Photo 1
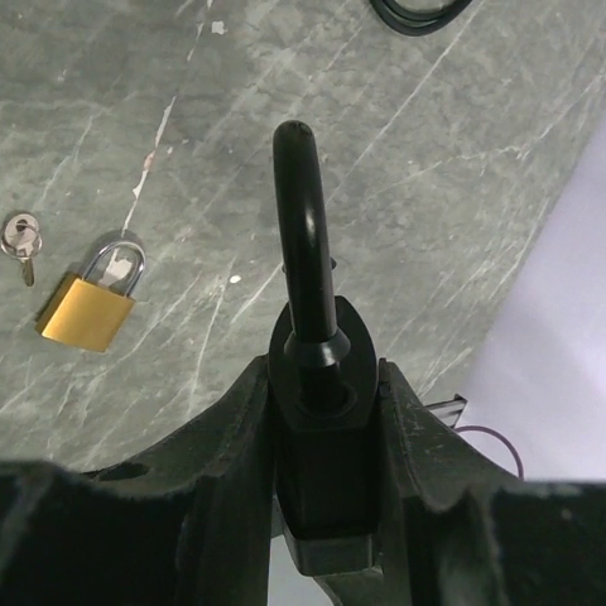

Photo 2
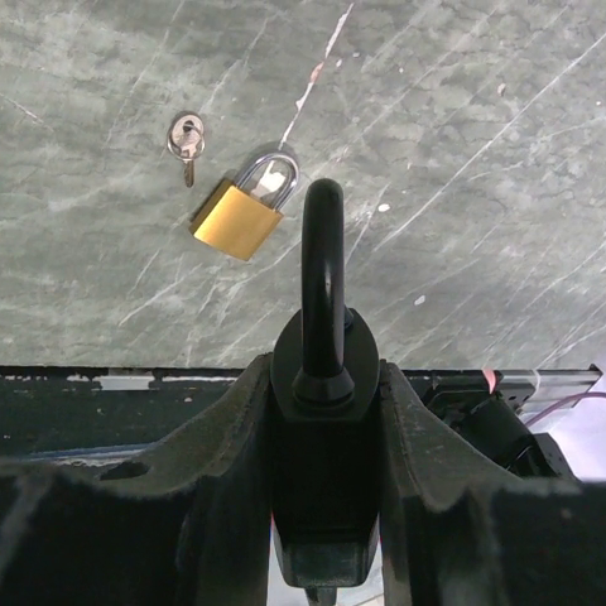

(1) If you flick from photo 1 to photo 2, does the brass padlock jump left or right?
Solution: right
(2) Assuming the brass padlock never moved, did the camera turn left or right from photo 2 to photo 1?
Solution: right
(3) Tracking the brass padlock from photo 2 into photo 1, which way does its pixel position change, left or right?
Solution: left
